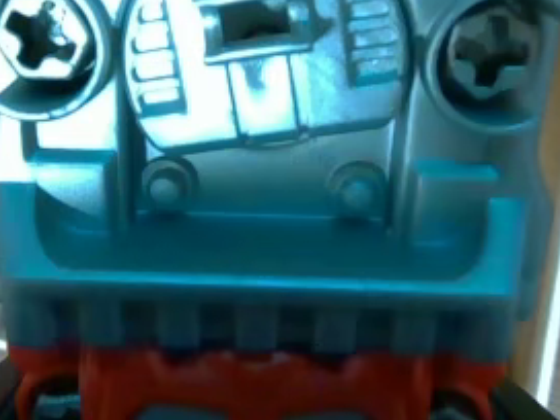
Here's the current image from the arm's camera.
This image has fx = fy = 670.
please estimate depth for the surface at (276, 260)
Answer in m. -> 0.064 metres from the camera.
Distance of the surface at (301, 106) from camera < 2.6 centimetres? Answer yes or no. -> No.
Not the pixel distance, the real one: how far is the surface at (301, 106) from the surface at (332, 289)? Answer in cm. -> Best guess: 1.7 centimetres.
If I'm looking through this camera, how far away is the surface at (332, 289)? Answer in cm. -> 6.2 centimetres.
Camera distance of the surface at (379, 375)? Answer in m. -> The surface at (379, 375) sits about 0.067 metres away.
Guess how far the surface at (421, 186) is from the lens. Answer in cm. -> 6.5 centimetres or so.
